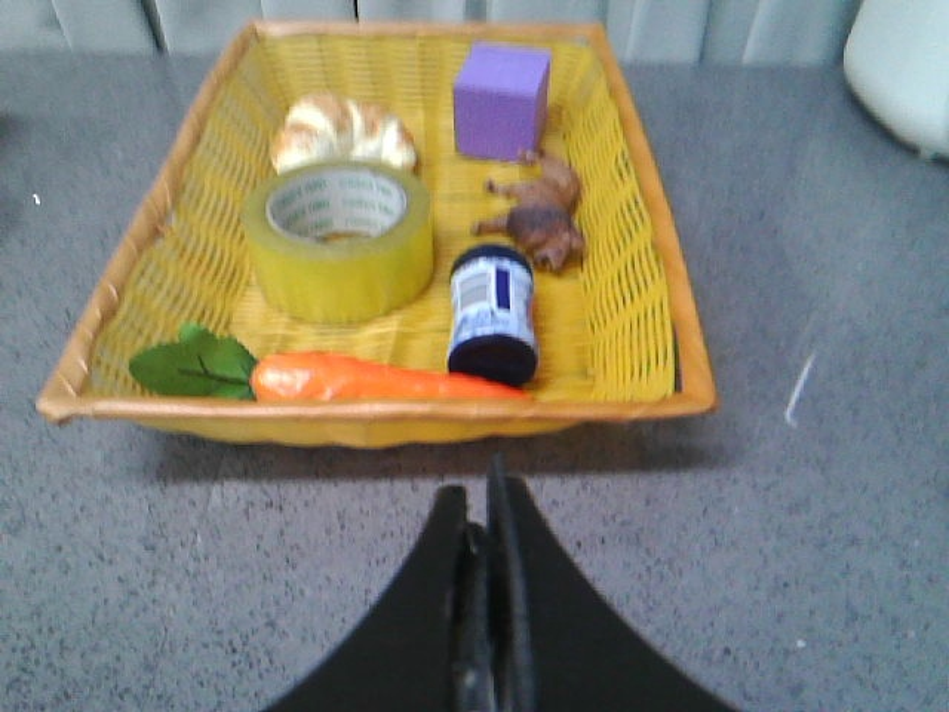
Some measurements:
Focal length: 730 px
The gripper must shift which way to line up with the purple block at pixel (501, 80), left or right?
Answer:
Right.
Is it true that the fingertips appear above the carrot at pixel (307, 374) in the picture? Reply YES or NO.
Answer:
NO.
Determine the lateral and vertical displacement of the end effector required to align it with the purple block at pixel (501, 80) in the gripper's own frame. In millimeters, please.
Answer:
Right: 16 mm, up: 60 mm.
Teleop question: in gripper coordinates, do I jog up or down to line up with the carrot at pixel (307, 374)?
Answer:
Down.
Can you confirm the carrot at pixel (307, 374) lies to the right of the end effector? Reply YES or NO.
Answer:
NO.
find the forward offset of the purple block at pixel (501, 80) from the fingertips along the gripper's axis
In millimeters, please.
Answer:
442 mm.
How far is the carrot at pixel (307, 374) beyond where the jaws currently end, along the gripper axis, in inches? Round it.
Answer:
9 in.
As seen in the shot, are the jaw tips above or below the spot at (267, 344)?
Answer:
Below.
